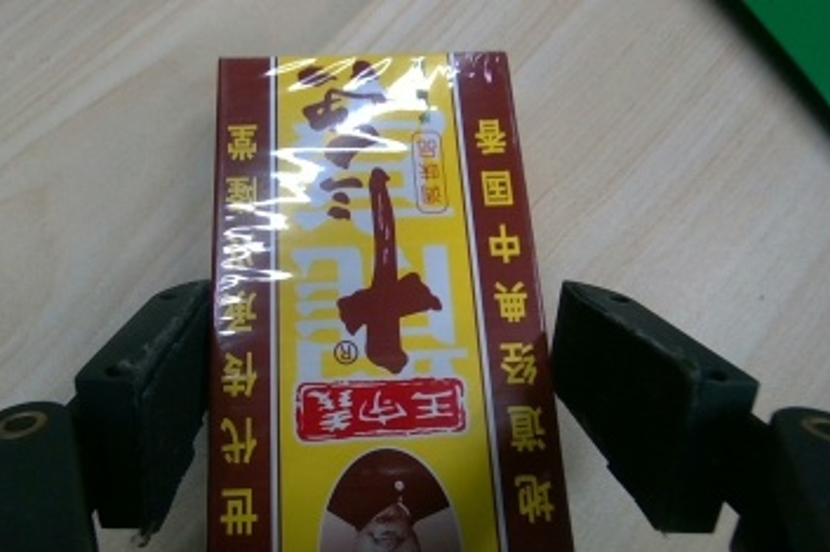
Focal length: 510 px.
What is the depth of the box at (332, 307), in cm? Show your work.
Real span ≈ 5.3 cm
Opposite edges: (215, 307), (539, 307)
Apparent span = 539 - 215 = 324 px
Depth = focal length × real span / apparent span = 510 × 5.3 / 324 = 8.3 cm
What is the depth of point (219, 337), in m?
0.083
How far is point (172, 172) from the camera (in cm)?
12.3
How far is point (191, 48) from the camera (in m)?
0.131
